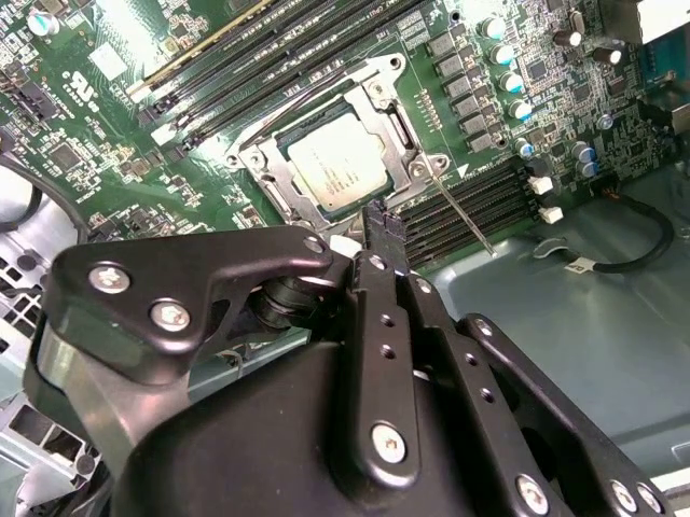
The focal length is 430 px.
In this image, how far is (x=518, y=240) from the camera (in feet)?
0.821

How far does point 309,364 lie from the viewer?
0.267 ft

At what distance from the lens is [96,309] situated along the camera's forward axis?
6.4cm

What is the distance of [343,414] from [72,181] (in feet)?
0.735

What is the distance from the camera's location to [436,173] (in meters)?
0.228

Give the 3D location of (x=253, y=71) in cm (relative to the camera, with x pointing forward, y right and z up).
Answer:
(19.7, -4.2, 8.6)

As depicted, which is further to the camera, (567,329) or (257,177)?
(257,177)

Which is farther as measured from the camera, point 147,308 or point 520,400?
point 520,400

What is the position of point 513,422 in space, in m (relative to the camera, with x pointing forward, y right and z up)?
(0.081, 0.033, -0.032)

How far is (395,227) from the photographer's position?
0.156 metres

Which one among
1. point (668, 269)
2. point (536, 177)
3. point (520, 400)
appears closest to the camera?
point (520, 400)

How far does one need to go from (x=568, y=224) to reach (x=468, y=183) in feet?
0.210

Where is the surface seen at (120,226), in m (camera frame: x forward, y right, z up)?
(0.242, -0.127, 0.017)

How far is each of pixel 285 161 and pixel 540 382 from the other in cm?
15.8

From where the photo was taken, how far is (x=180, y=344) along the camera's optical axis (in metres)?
0.067

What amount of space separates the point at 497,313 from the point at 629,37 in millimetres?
136

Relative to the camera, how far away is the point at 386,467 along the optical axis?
0.059m

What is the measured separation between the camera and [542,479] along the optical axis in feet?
0.230

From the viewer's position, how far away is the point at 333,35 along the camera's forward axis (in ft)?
0.624

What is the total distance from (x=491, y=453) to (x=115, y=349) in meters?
0.062

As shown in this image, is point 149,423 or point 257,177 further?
point 257,177

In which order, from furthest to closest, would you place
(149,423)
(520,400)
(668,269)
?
(668,269) > (520,400) > (149,423)

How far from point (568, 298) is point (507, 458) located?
0.158 metres
